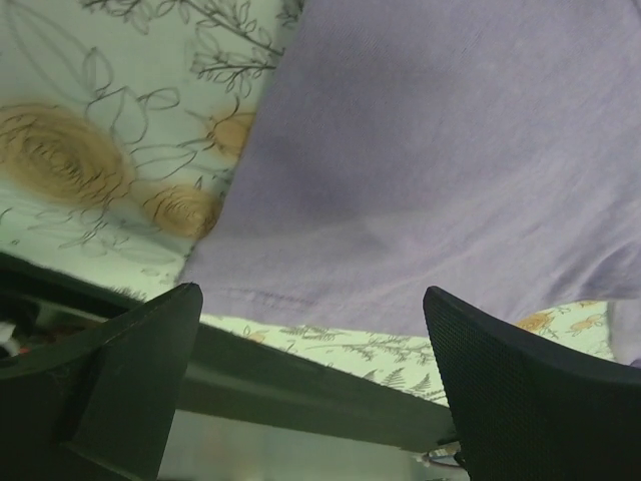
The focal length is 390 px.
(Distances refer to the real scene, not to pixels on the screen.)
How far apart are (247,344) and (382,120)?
0.155m

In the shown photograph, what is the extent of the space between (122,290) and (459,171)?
0.146 m

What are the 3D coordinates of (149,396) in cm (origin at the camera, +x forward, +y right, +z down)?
(10.5, -4.4, 4.1)

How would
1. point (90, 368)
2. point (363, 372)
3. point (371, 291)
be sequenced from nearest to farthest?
1. point (90, 368)
2. point (371, 291)
3. point (363, 372)

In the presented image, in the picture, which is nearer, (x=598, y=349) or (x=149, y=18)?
(x=149, y=18)

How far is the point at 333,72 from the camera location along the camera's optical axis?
104mm

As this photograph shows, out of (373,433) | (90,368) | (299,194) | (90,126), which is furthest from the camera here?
(373,433)

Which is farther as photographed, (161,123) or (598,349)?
(598,349)

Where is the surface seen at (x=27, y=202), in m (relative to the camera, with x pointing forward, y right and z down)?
(0.128, -0.094, -0.014)

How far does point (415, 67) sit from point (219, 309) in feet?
0.453

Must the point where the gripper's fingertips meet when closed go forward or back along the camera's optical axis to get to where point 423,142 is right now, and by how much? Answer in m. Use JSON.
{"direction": "back", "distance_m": 0.024}

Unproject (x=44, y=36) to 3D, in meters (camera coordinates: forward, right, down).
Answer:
(0.090, -0.062, -0.048)

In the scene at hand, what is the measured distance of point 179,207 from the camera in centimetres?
13.7

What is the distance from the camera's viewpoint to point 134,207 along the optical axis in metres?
0.134

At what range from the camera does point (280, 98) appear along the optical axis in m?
0.108

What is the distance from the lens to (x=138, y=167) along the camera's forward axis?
0.122 metres

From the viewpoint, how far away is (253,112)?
0.364 feet

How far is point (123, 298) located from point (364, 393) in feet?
0.689

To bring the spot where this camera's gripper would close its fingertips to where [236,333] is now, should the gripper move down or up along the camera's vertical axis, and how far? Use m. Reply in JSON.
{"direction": "down", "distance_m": 0.030}

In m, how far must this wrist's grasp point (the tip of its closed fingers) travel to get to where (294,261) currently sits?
0.022

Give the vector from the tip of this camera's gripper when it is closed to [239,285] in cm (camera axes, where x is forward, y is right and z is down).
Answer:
(2.8, -3.1, 0.0)

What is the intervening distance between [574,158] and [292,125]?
0.329 feet

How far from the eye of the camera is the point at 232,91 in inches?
4.15

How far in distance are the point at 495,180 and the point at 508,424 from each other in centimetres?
8.8

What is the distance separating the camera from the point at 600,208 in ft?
0.524

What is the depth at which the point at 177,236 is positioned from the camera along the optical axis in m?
0.148

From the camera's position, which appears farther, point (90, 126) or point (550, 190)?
point (550, 190)
